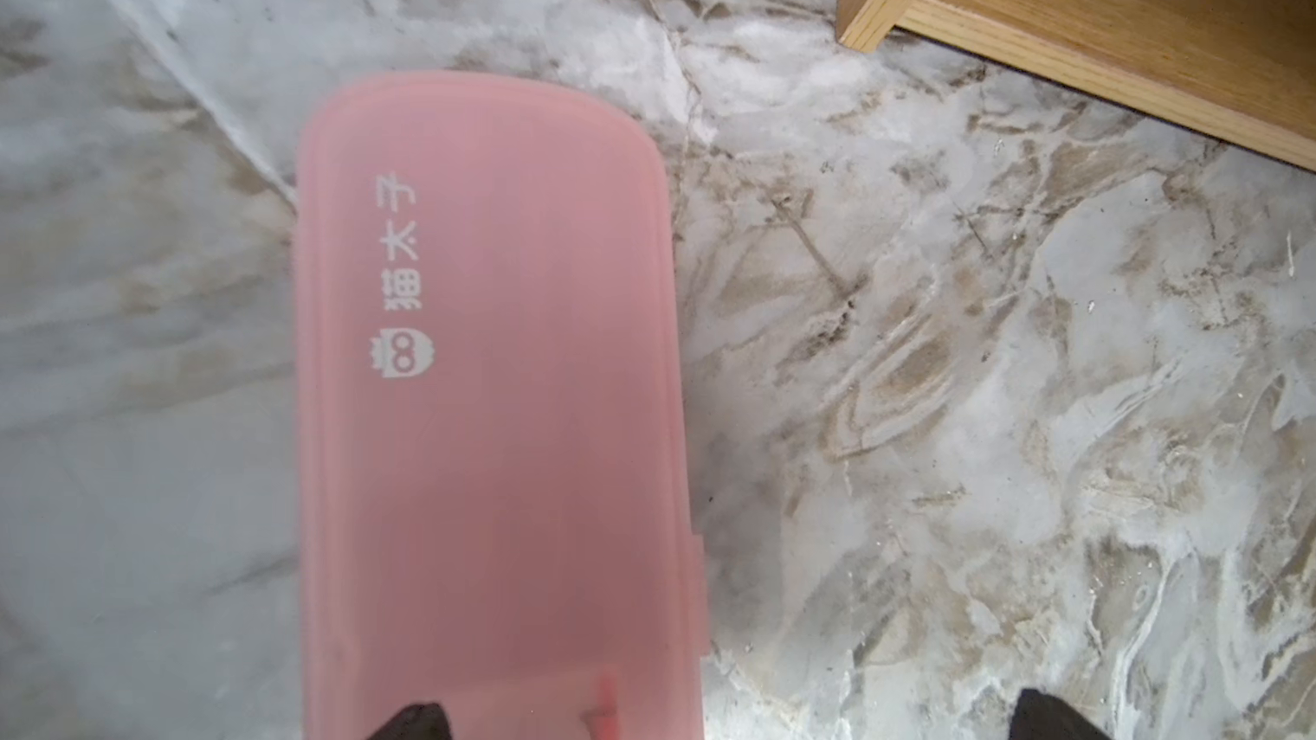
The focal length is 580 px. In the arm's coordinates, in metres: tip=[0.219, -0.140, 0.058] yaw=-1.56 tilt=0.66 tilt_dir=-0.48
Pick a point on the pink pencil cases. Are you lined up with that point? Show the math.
Pink pencil cases: pixel (496, 444)
Spot straight below the gripper: (680, 663)
Error right in the image ≈ -0.039 m
Error up in the image ≈ 0.043 m
Image right, in the arm's axes = (cos(yaw), sin(yaw)) = (cos(-1.56), sin(-1.56)) = (0.011, -1.000)
Image up, in the arm's axes = (-sin(yaw), cos(yaw)) = (1.000, 0.011)
Move = error right · image right + error up · image up = -0.039 · (0.011, -1.000) + 0.043 · (1.000, 0.011) = (0.043, 0.039) m
New position = tip + move = (0.219, -0.140) + (0.043, 0.039) = (0.262, -0.101) m
Length of the move = √(0.043² + 0.039²) = 0.058 m
Lined up (within 0.02 m)? 0.058 ≥ 0.02, so no
